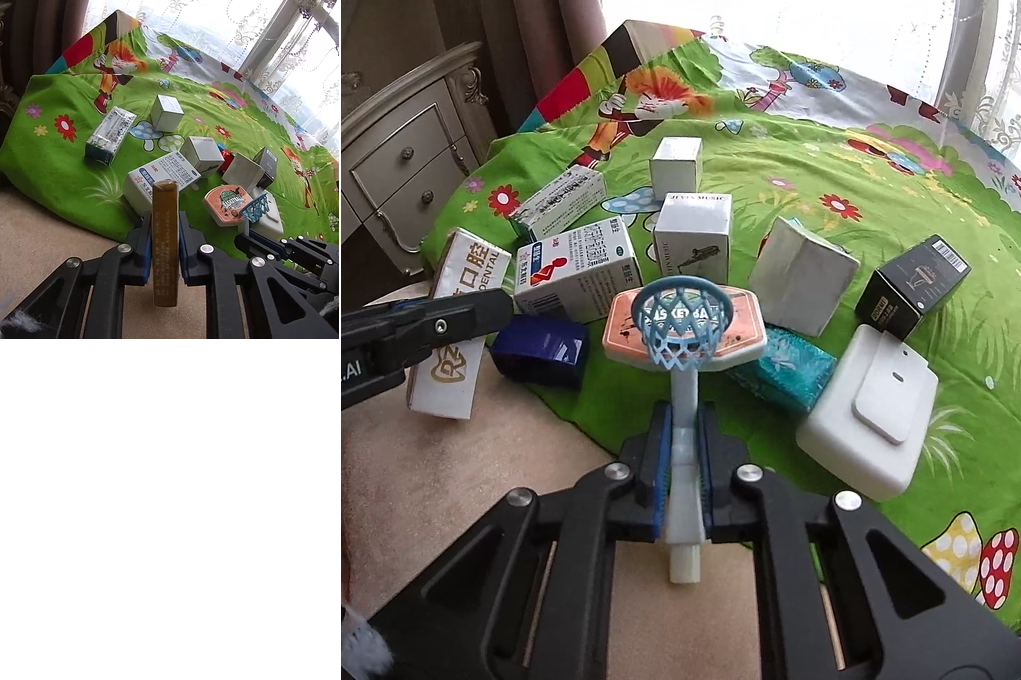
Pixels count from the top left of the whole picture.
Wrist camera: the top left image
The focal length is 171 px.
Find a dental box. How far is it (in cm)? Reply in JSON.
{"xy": [165, 245], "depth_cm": 8.3}
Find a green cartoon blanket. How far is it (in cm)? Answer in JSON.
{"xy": [56, 173], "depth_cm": 14.1}
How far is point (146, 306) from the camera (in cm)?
9.5
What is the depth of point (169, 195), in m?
0.088
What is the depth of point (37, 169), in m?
0.130
